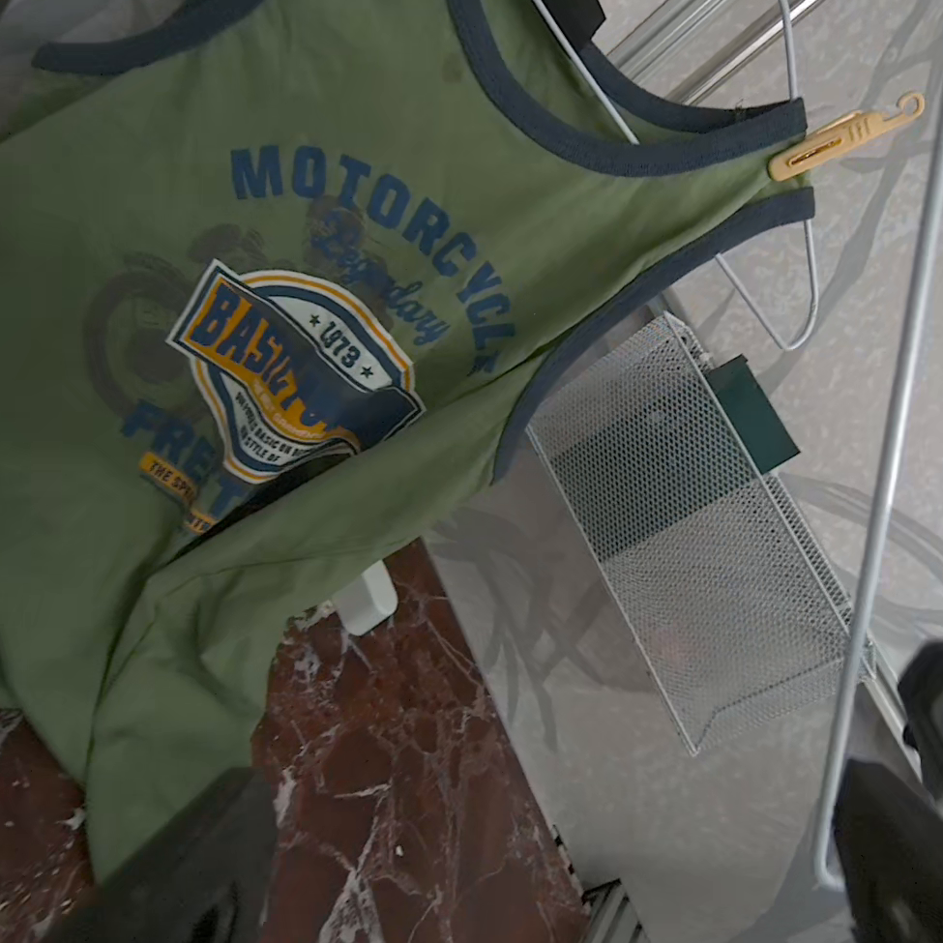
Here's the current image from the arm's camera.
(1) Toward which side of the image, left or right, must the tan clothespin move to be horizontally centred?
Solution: left
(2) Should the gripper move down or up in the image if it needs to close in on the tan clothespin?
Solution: up
